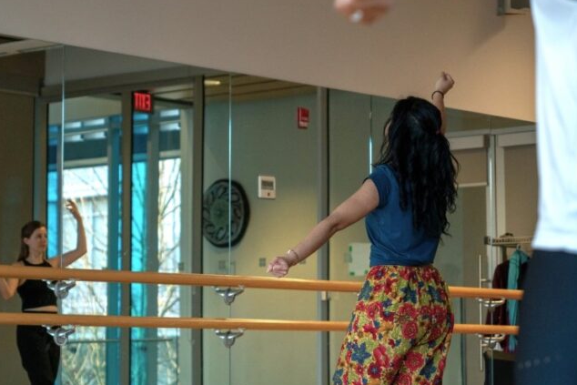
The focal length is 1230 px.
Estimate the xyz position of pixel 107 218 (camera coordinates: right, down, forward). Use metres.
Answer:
(-1.15, 0.17, 7.84)

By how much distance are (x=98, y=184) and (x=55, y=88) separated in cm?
142

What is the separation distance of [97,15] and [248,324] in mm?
1812

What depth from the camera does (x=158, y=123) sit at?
7853 mm

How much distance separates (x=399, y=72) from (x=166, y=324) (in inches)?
121

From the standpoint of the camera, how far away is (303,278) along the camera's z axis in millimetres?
8444

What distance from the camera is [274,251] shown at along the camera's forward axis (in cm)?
831

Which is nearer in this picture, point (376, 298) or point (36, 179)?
point (376, 298)

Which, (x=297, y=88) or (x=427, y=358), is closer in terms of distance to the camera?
(x=427, y=358)

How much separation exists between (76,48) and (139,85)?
93cm

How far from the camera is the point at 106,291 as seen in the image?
25.9 feet

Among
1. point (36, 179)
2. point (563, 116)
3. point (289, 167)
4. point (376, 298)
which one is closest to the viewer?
point (563, 116)

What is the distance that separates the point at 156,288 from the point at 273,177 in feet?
3.48

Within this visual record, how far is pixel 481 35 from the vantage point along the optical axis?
8845 mm

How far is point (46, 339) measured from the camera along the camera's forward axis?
6815 mm

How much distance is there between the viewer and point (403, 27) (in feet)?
27.0

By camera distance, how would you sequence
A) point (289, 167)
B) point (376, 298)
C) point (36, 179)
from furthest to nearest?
point (289, 167)
point (36, 179)
point (376, 298)

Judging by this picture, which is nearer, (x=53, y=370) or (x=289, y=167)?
(x=53, y=370)

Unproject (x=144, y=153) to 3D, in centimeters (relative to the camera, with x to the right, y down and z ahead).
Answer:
(-94, -25, 799)

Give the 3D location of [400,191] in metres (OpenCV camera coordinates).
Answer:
(0.35, 0.00, 3.88)

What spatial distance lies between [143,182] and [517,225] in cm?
287

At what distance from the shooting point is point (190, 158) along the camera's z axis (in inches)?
307

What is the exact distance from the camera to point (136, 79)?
280 inches
